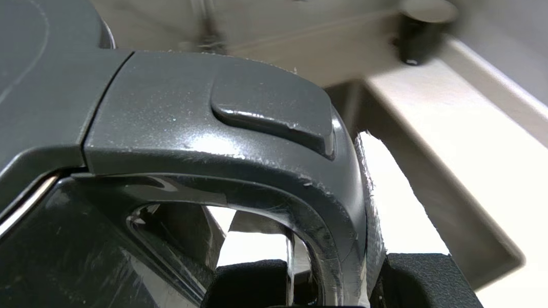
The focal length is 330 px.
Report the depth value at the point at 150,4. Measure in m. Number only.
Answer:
0.508
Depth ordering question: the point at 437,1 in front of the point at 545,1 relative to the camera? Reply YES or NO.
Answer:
NO
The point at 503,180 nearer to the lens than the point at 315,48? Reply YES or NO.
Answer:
YES
